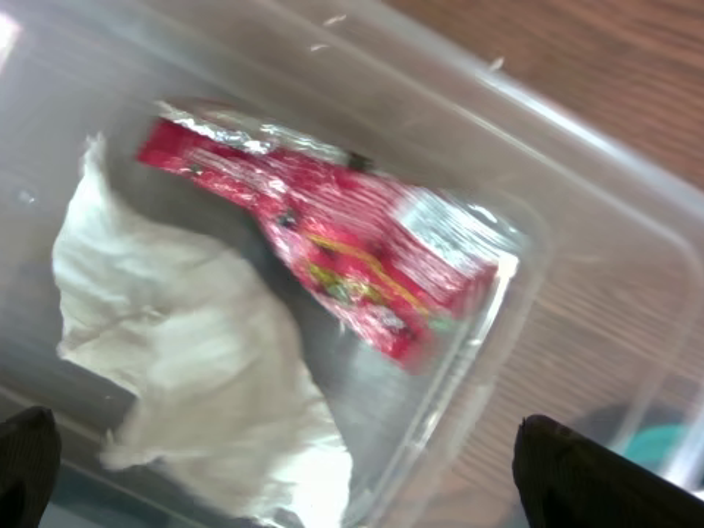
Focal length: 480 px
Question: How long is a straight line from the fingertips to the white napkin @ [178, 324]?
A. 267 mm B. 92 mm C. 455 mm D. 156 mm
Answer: B.

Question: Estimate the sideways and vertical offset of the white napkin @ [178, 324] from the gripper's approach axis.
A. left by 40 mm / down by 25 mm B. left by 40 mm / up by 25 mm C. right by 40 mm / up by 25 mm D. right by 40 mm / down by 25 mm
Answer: A.

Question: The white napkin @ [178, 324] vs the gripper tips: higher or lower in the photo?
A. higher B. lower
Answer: A.

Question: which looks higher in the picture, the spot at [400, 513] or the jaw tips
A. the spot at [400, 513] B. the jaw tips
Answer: B.

